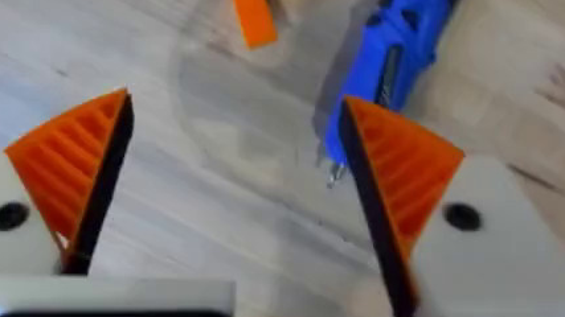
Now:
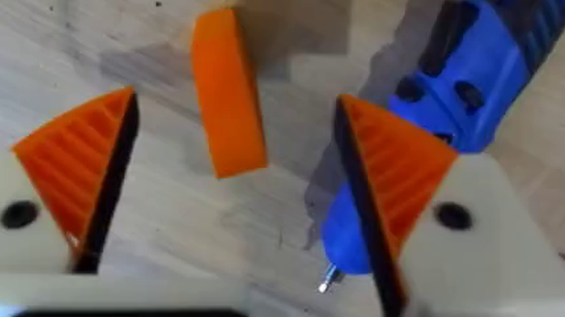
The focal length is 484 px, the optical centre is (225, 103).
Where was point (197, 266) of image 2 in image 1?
[234, 179]
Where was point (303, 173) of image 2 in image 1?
[309, 99]
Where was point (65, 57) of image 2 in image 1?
[146, 15]
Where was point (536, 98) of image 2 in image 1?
[470, 35]
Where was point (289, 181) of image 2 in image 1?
[300, 108]
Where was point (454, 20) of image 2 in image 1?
out of view
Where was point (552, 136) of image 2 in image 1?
[488, 65]
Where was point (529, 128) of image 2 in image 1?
[470, 59]
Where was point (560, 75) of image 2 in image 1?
[484, 18]
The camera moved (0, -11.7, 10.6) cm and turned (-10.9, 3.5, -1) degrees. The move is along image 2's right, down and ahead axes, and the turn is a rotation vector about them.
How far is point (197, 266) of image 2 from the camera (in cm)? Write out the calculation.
Same point in image 1: (234, 179)
Lens distortion: small
Without the rotation = (234, 179) rotated by (10.9, -3.5, 1) degrees = (204, 86)
Disparity in y = 86 - 266 = -180 px
Pixels from centre = 86 - 103 = -17 px
Depth = (focal length * move down - pixels from centre * move ahead) / disparity = (484 * (-11.7) - (-17) * 10.6) / (-180) = (-5662.8 - (-180.2)) / (-180) = -5482.6 / (-180) = 30.5 cm
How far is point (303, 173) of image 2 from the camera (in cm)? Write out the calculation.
Same point in image 1: (309, 99)
Lens distortion: small
Without the rotation = (309, 99) rotated by (10.9, -3.5, 1) degrees = (281, 7)
Disparity in y = 7 - 173 = -166 px
Pixels from centre = 7 - 103 = -96 px
Depth = (focal length * move down - pixels from centre * move ahead) / disparity = (484 * (-11.7) - (-96) * 10.6) / (-166) = (-5662.8 - (-1017.6)) / (-166) = -4645.2 / (-166) = 28.0 cm
